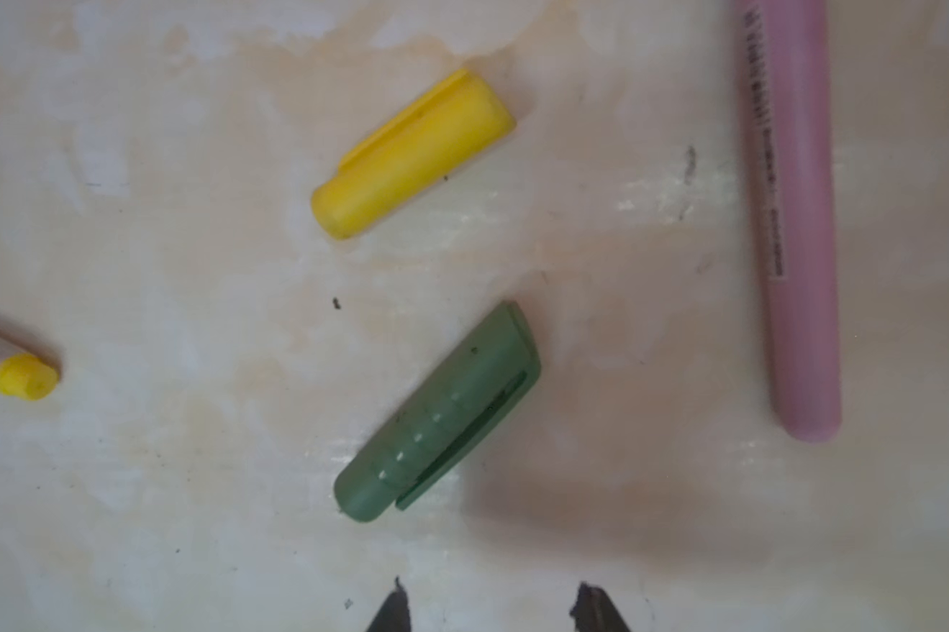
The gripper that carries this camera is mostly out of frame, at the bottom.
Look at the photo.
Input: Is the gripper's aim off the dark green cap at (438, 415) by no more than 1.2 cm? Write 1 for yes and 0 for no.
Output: 0
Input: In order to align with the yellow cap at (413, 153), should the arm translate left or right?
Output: Left
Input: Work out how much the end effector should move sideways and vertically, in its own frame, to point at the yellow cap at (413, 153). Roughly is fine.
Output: Left by 1 cm, then up by 8 cm
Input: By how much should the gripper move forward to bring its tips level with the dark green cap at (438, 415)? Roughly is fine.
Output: Around 2 cm
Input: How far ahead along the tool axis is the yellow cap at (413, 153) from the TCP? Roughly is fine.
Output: Around 3 cm
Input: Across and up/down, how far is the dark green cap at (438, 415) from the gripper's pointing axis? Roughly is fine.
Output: Left by 1 cm, then up by 3 cm
